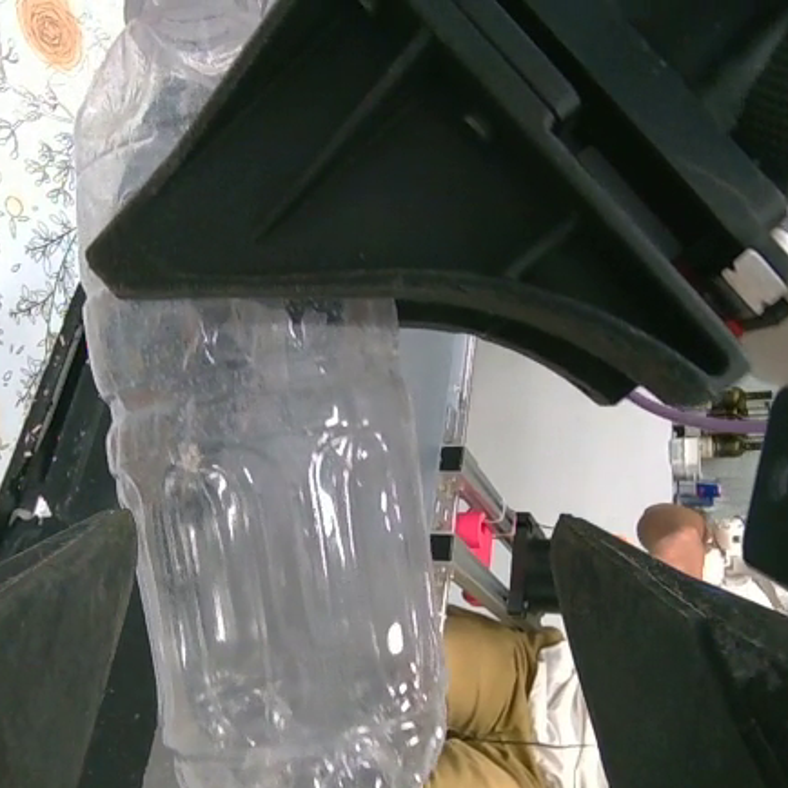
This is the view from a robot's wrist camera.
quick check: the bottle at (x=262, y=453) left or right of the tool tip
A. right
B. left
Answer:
B. left
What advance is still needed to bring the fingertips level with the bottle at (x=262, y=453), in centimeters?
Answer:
1.0 centimeters
